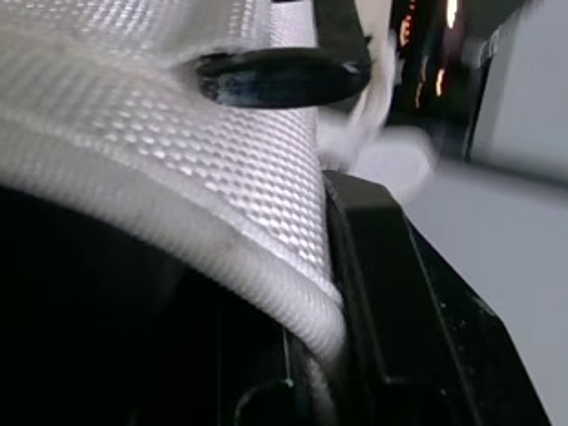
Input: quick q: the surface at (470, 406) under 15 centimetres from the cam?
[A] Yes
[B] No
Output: A
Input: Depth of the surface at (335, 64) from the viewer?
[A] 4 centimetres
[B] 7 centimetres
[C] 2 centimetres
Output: B
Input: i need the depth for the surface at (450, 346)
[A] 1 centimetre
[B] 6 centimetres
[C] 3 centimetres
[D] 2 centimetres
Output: B
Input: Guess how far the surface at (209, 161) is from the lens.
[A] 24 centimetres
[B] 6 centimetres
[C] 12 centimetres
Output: B
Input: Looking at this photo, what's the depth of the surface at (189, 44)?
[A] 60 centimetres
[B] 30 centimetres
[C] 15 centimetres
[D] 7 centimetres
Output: D
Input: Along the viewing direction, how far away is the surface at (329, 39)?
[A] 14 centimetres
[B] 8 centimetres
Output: B
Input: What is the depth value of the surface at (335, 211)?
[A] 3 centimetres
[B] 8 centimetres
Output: B
